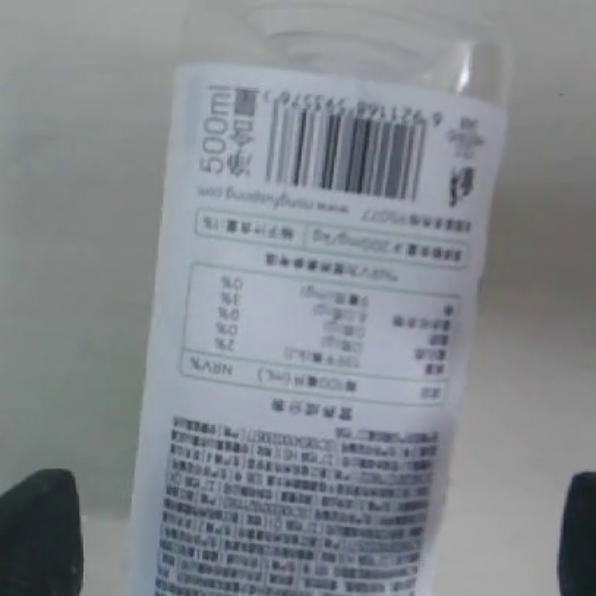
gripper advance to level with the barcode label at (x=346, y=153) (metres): 0.018
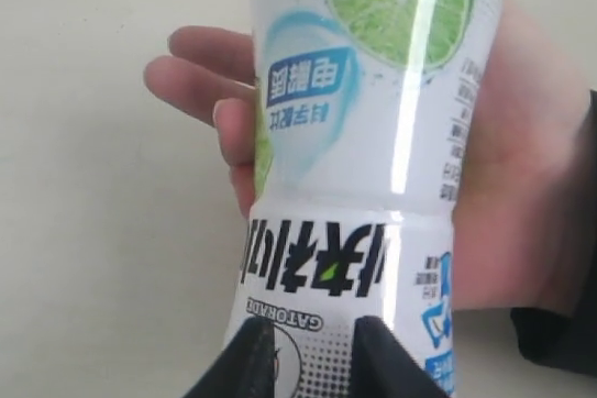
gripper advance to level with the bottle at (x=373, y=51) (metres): 0.016
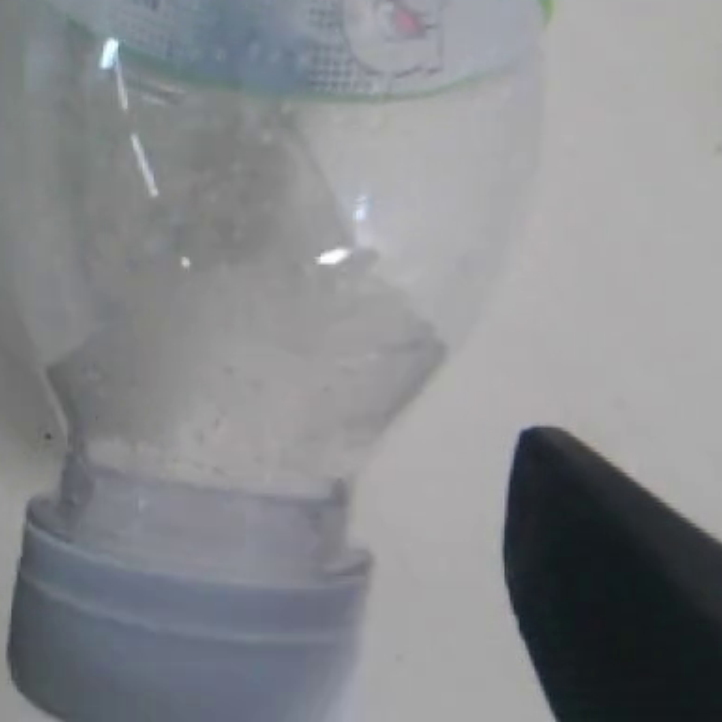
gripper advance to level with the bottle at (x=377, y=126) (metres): 0.056
